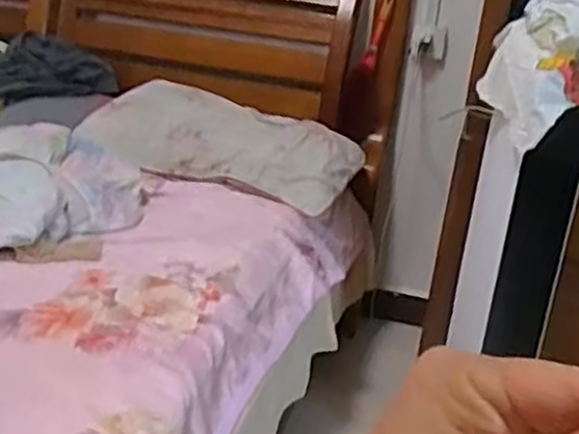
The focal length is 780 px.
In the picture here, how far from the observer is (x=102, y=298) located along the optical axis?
4.235ft

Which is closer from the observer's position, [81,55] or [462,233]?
[462,233]

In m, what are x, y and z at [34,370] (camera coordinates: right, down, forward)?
(-0.348, 0.210, 1.077)

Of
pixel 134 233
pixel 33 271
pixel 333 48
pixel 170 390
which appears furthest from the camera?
pixel 333 48

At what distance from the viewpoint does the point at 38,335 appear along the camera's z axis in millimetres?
1164

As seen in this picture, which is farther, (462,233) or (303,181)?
(303,181)

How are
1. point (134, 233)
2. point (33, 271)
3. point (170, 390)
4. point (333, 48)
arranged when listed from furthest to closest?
point (333, 48) → point (134, 233) → point (33, 271) → point (170, 390)

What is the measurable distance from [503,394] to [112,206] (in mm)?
1397

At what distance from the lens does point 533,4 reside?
1297 millimetres

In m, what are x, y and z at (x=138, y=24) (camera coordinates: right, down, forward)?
(-0.420, -0.538, 2.184)

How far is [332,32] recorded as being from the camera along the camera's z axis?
201.6 centimetres

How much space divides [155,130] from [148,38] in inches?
16.22

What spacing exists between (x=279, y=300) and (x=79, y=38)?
1.110 meters

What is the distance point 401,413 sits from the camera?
0.244m

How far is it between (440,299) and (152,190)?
0.668m

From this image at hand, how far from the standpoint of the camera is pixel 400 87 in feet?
6.770

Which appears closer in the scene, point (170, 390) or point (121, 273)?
point (170, 390)

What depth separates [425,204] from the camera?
221.1cm

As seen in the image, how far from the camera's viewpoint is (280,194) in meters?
1.738

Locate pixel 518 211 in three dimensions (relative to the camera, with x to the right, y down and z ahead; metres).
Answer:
(0.407, -0.010, 1.367)

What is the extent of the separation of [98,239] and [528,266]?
0.811 meters

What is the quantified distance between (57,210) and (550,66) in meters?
0.925

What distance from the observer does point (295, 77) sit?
205.8cm
